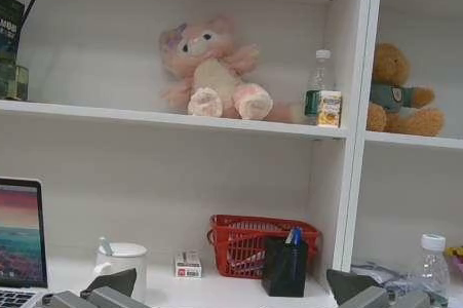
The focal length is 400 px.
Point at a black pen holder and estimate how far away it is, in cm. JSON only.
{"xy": [284, 266], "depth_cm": 80.2}
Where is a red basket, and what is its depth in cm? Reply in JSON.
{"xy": [236, 237], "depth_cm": 87.9}
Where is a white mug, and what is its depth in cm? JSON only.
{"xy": [116, 258], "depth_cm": 66.6}
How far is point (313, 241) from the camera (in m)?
0.91
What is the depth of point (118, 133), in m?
1.03
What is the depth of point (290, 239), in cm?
85.2
